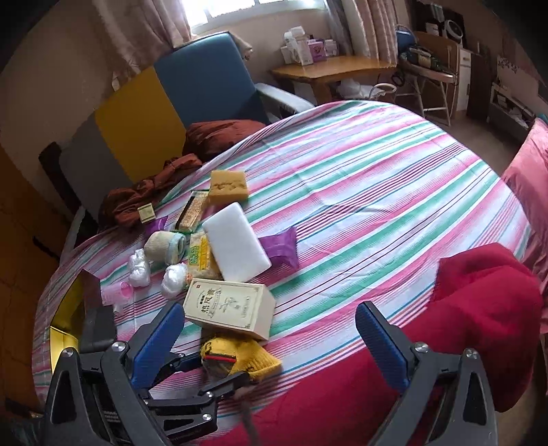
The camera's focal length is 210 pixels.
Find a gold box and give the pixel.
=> column 228, row 305
